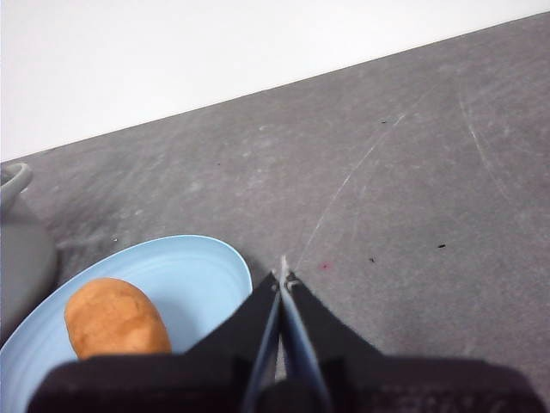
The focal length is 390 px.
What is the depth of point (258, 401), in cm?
7.0
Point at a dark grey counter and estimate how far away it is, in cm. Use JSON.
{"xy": [404, 163], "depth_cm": 39.8}
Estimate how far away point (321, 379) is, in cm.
7.2
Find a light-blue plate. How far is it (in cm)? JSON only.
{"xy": [189, 272], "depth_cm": 34.3}
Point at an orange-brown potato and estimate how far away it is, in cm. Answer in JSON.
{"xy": [116, 319], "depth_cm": 24.2}
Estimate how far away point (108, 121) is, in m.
0.811
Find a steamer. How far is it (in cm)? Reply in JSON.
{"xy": [21, 249], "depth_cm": 33.3}
